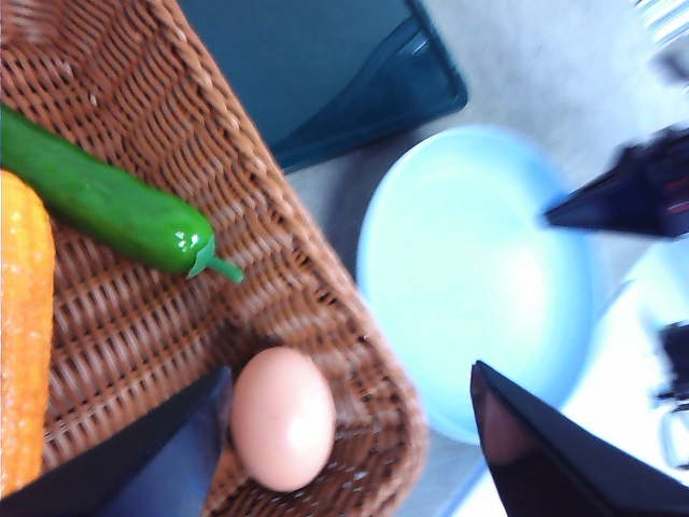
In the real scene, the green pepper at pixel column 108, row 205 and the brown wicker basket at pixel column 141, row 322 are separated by 6 centimetres, point to point.
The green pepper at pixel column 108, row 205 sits 20 centimetres from the camera.
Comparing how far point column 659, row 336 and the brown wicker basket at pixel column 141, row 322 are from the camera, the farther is point column 659, row 336.
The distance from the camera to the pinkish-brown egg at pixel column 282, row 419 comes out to 20 centimetres.
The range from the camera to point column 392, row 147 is 36 centimetres.
